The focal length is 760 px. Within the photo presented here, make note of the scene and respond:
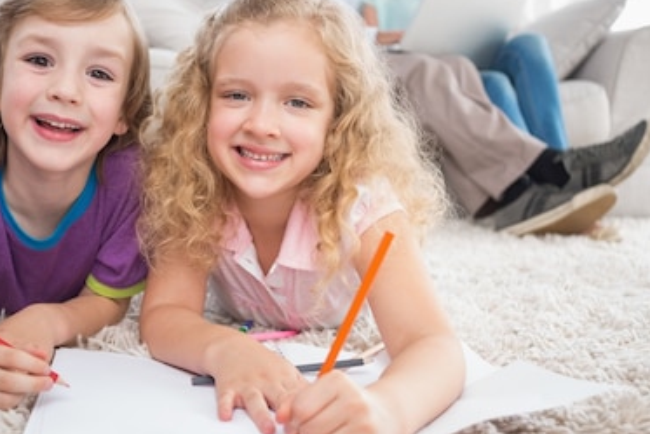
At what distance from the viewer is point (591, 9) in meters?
2.43

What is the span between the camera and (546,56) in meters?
2.09

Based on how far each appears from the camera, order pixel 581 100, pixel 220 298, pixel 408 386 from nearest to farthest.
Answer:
pixel 408 386, pixel 220 298, pixel 581 100

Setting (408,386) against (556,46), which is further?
(556,46)

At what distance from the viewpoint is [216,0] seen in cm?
243

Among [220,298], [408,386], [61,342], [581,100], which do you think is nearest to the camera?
[408,386]

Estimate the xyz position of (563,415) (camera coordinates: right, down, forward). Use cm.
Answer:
(20, 17, 67)

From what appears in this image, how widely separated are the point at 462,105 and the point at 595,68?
0.70 m

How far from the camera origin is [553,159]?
184 centimetres

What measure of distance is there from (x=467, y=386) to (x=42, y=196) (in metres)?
0.51

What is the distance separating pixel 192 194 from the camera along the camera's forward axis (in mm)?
831

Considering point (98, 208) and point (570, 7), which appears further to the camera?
point (570, 7)

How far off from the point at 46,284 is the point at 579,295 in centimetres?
80

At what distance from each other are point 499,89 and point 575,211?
1.36 ft

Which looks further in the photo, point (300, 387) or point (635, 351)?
point (635, 351)

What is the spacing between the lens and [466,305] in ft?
3.69

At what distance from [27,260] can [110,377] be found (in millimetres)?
269

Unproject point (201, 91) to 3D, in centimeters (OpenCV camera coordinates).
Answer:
(-14, -14, 84)

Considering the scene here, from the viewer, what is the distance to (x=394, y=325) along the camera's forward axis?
2.40 feet

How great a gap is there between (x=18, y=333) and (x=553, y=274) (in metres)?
0.96

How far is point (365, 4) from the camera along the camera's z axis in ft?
8.86

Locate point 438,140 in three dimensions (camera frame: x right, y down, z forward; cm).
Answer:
(29, -20, 198)

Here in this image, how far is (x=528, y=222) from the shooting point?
5.98 feet
